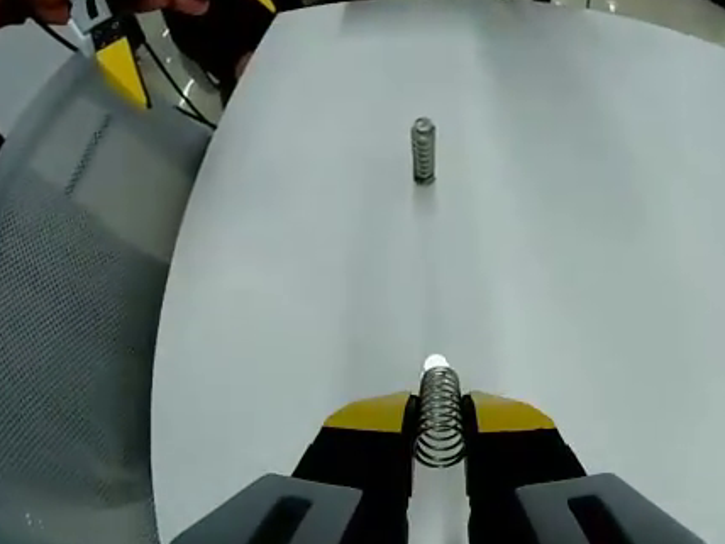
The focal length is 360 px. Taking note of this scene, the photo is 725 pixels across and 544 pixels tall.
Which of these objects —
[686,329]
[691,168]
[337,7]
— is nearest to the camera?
[686,329]

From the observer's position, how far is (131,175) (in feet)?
0.860

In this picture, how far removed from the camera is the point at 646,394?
170 millimetres

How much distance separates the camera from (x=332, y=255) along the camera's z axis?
24.7cm

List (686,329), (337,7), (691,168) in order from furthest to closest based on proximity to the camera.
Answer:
(337,7) → (691,168) → (686,329)

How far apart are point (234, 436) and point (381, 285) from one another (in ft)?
0.469

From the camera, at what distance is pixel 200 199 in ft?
0.956

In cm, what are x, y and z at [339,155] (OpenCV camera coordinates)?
(-2.1, -9.5, 28.3)

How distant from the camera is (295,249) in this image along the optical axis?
254mm

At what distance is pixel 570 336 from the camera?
19.7 centimetres

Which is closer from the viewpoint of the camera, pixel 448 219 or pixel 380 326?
pixel 380 326

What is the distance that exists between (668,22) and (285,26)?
10.248 feet

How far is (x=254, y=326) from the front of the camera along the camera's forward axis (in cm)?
23.6

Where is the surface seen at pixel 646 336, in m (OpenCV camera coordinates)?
(0.187, 0.049, 0.184)

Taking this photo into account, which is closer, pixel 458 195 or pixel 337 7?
pixel 458 195

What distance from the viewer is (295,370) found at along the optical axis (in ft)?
0.723

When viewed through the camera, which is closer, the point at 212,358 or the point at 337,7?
the point at 212,358

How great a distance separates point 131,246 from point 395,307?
0.759ft

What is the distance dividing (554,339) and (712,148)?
30.4cm

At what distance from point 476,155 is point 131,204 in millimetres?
299

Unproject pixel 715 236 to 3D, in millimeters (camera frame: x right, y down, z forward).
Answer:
(299, -23, 195)

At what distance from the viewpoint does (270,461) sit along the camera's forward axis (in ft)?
0.655

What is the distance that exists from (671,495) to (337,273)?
283mm
